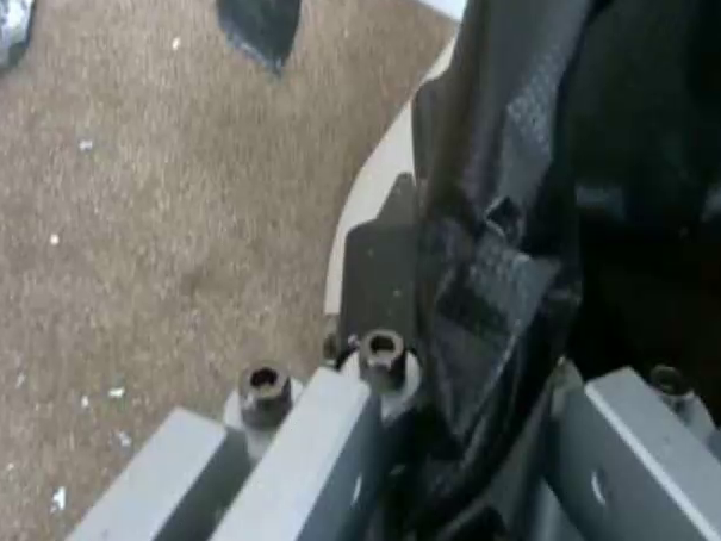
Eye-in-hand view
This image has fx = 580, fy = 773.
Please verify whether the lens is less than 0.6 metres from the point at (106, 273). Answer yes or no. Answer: yes
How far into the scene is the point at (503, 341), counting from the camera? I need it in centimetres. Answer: 8.8 centimetres
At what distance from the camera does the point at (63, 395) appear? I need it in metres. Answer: 0.300 metres
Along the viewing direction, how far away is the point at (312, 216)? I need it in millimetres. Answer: 353 millimetres
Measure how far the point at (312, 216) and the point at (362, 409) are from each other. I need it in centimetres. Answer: 26.9 centimetres
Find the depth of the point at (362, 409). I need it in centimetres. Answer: 8.8 centimetres
